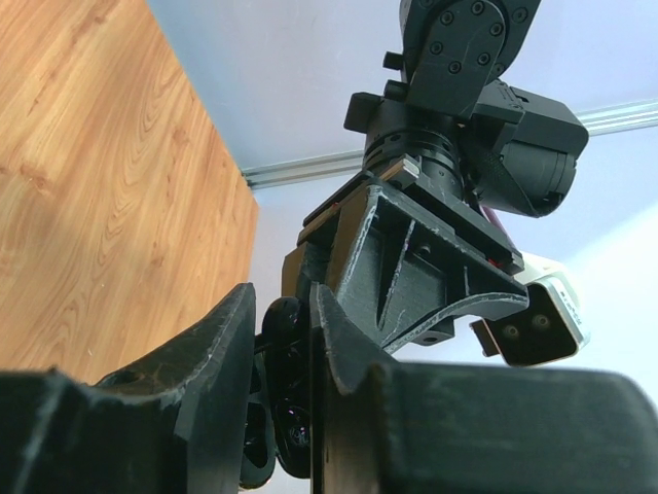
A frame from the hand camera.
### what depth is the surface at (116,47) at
47.6 cm.

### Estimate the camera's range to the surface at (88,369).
38.3 cm.

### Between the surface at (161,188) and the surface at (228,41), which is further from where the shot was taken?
The surface at (228,41).

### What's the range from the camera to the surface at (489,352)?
27.4 cm.

